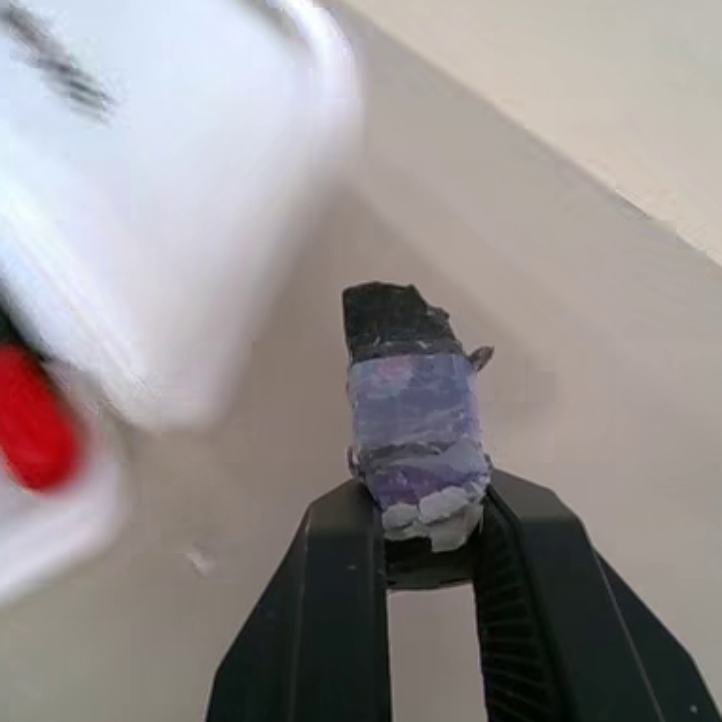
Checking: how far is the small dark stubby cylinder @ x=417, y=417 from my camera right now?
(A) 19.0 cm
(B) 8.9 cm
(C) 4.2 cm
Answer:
B
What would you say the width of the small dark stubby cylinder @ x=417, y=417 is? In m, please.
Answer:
0.015 m
